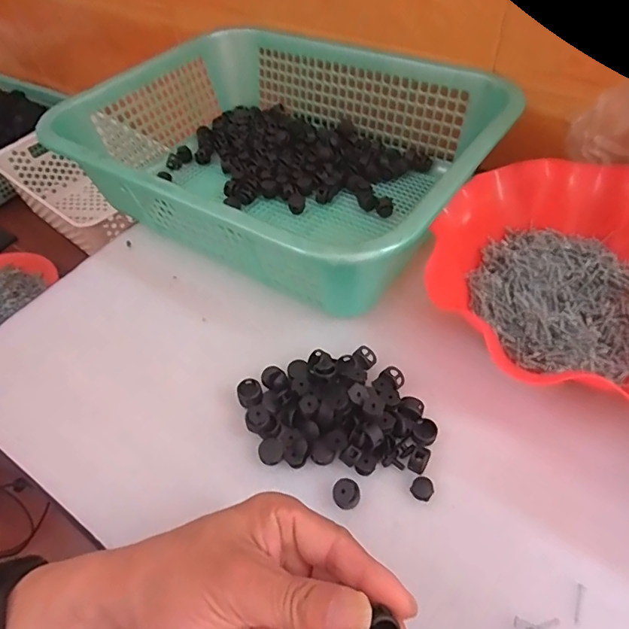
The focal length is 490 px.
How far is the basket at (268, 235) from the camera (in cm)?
48.1
